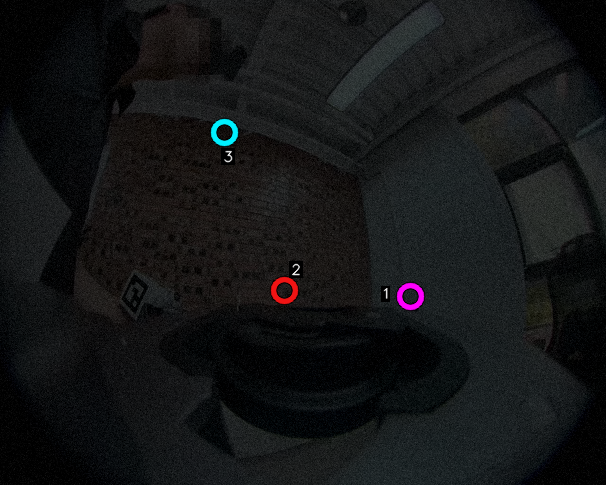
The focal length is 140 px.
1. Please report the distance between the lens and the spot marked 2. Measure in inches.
Approx. 39.7 inches
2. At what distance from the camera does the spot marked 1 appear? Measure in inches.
Approx. 42.2 inches
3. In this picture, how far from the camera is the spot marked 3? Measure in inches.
Approx. 41.7 inches
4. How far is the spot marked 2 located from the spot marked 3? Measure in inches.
Approx. 59.7 inches
